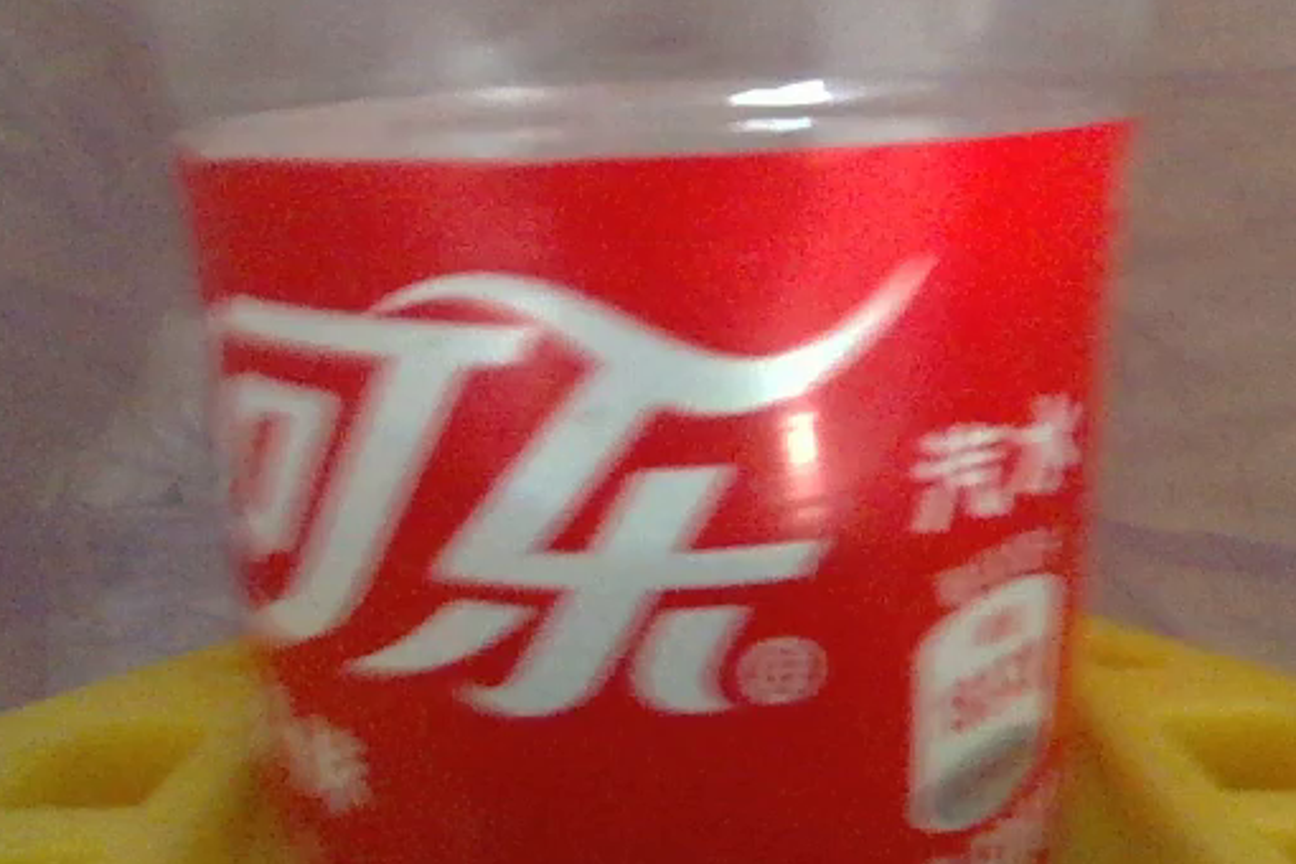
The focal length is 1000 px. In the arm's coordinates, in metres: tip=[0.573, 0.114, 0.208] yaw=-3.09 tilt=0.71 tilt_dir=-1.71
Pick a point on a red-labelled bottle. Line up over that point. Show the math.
Red-labelled bottle: at (659, 519)
Where the gripper would land: (682, 666)
Gap right in the image ≈ -0.008 m
Gap up in the image ≈ 0.012 m
Image right, in the arm's axes = (cos(yaw), sin(yaw)) = (cos(-3.09), sin(-3.09)) = (-0.999, -0.052)
Image up, in the arm's axes = (-sin(yaw), cos(yaw)) = (0.052, -0.999)
Move = gap right × image right + gap up × image up = -0.008 × (-0.999, -0.052) + 0.012 × (0.052, -0.999) = (0.009, -0.012) m
Goal = tip + move = (0.573, 0.114) + (0.009, -0.012) = (0.582, 0.102) m
Distance to move = √(0.009² + (-0.012)²) = 0.015 m
Lined up to begin with (within 0.02 m)? 0.015 < 0.02, so yes
